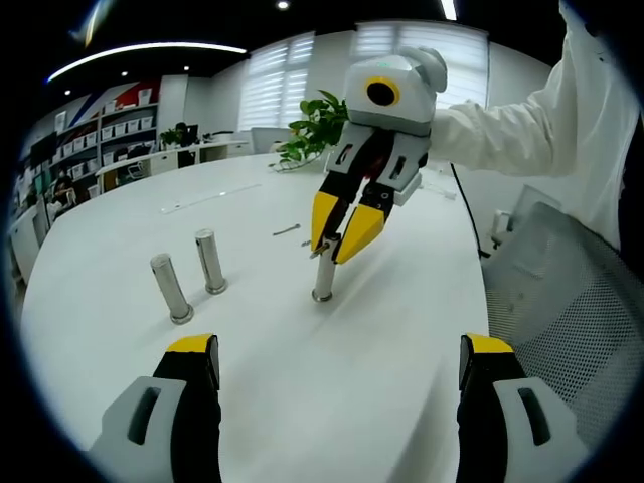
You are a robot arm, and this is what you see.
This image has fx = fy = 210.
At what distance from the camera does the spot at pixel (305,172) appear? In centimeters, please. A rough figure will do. 77cm
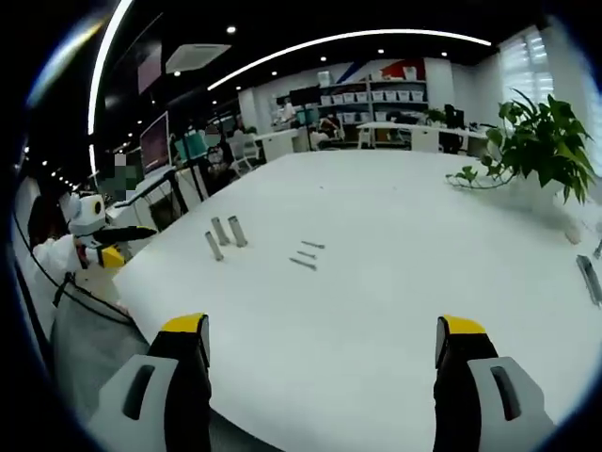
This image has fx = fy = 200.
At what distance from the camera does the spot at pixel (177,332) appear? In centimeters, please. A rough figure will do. 7cm
